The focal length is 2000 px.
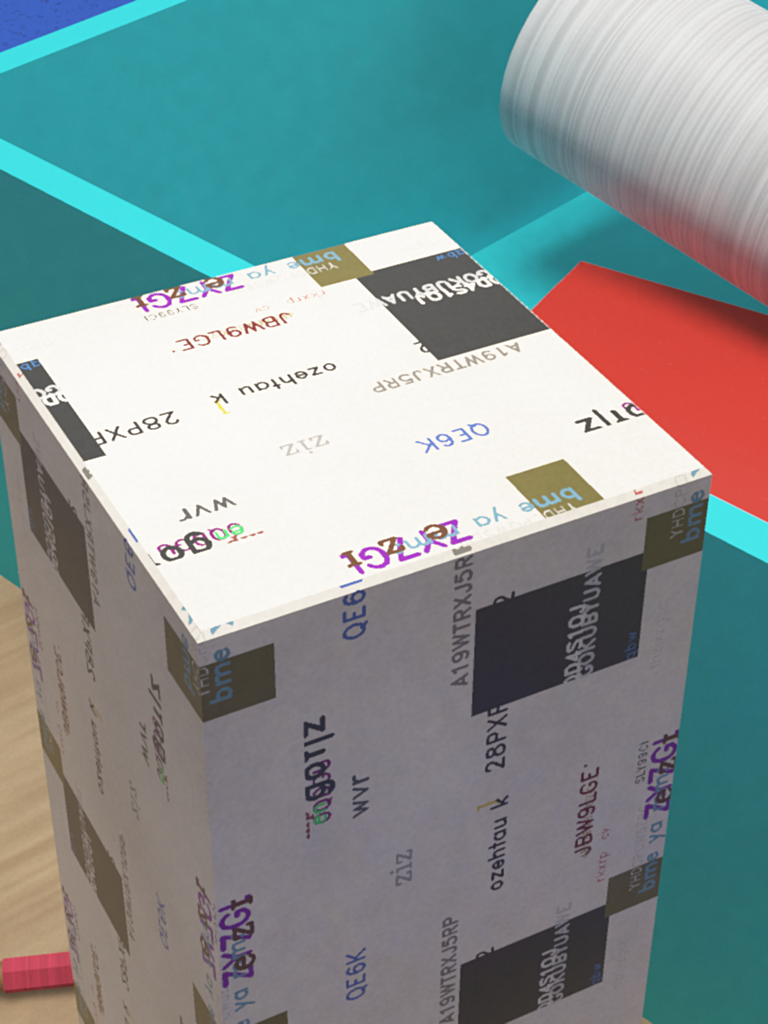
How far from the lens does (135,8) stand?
0.482 m

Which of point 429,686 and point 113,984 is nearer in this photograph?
point 429,686

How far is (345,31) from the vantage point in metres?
0.534

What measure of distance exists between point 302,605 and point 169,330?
58 millimetres

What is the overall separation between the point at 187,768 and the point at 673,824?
152mm

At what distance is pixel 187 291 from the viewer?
10.46 inches

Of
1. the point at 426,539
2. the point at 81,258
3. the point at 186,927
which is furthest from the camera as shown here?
the point at 81,258

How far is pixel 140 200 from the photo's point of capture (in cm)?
50.3

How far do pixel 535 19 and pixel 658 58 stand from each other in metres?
0.038

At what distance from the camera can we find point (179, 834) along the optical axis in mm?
241

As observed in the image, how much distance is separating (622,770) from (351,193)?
33.2 centimetres

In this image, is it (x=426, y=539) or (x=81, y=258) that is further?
(x=81, y=258)

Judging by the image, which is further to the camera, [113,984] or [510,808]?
[113,984]

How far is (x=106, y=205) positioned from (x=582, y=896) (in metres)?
0.194

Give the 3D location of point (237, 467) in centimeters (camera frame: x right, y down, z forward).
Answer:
(-1.7, -0.5, 23.4)

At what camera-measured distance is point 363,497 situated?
0.753ft

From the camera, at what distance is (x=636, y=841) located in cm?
26.9

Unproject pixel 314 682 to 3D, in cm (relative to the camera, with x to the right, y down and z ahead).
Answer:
(-0.8, 1.9, 22.2)

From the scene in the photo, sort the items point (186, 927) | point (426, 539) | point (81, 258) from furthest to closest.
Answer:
point (81, 258)
point (186, 927)
point (426, 539)

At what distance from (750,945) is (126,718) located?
6.13 inches

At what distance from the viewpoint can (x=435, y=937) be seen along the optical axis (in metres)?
0.259

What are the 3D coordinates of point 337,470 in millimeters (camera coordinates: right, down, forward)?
(-5, -5, 234)

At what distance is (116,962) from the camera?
0.297 meters
